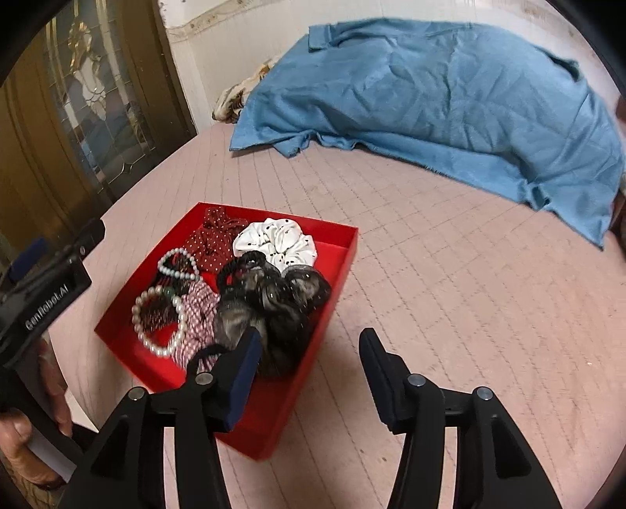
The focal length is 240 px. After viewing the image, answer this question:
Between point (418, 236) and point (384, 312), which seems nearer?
point (384, 312)

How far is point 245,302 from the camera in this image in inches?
7.42

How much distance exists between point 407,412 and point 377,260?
8.26 inches

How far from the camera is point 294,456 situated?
5.71 inches

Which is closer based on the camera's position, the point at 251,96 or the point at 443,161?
the point at 443,161

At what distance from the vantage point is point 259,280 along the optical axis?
0.621 feet

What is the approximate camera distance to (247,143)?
1.578ft

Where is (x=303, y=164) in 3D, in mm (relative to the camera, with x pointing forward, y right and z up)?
(424, -11, 200)

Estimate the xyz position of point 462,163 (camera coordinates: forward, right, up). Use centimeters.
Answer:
(35.6, 29.3, 20.5)

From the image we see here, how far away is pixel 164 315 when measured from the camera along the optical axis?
21.6 cm

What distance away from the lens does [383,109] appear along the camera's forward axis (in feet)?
1.234

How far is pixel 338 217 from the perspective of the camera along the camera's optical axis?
31.4cm

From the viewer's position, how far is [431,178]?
361mm

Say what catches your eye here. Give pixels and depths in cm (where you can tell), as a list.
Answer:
- black scrunchie (274,302): 17.1 cm
- bed (430,274): 24.2 cm
- red tray (337,274)

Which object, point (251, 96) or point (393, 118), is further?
point (251, 96)

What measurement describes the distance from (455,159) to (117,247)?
2.160 feet

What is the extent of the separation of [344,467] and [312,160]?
0.468 meters

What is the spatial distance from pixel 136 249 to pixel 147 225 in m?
0.065
